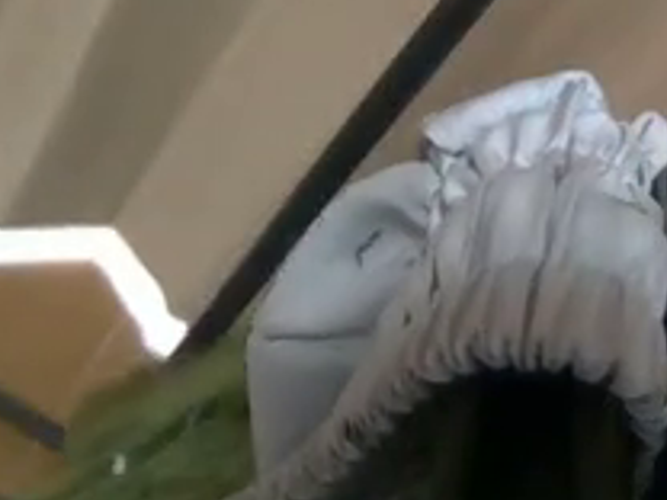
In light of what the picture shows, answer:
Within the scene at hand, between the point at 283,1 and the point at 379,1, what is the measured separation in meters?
0.081

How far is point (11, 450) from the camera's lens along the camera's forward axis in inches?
36.02

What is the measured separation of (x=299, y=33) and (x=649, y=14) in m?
0.287

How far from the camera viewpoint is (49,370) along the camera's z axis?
97.4 centimetres

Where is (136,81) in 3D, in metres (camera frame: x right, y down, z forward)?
(-0.168, -0.148, 0.972)

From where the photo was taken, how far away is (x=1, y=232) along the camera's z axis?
1.029 m

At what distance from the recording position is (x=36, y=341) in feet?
3.225

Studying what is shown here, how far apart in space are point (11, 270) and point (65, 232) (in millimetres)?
71

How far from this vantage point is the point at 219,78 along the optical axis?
0.942m

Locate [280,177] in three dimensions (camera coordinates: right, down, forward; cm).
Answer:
(-4.5, -6.7, 100.1)

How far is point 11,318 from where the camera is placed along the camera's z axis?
983mm

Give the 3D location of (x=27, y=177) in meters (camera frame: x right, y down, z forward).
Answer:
(-0.278, -0.067, 1.049)

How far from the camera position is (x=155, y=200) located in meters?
1.067

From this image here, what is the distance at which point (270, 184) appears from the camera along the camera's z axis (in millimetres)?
1007

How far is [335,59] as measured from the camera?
893 mm
